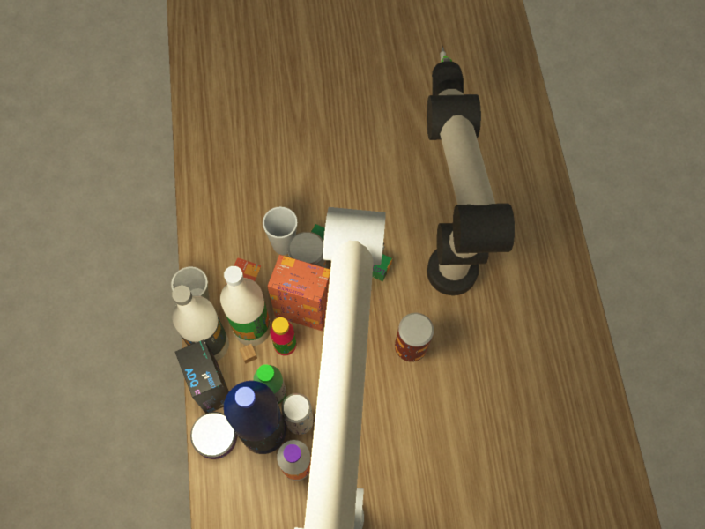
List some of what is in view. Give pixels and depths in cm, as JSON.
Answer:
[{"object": "bottle", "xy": [283, 337], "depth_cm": 143.9}, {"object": "block", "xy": [248, 353], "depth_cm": 150.9}]

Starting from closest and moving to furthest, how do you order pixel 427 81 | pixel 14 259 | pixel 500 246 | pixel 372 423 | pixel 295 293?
1. pixel 500 246
2. pixel 295 293
3. pixel 372 423
4. pixel 427 81
5. pixel 14 259

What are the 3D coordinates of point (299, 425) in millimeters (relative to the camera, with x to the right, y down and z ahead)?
(-96, 290, 1384)

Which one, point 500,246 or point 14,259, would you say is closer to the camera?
point 500,246

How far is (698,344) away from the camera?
237.5 centimetres

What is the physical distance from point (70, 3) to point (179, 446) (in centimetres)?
169.5

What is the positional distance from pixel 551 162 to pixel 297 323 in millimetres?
672

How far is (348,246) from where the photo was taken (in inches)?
43.09

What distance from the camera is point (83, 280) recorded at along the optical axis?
2.424 m

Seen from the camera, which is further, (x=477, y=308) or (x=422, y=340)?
(x=477, y=308)

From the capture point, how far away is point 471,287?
1.586m

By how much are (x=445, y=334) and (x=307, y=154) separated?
0.506 metres

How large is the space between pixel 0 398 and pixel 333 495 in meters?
1.700

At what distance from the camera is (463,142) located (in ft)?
4.358

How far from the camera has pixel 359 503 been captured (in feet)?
3.972

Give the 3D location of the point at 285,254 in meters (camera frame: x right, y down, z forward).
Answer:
(-0.140, -0.021, 1.617)

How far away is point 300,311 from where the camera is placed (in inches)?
58.24

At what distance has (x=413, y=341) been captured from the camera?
1.424 metres
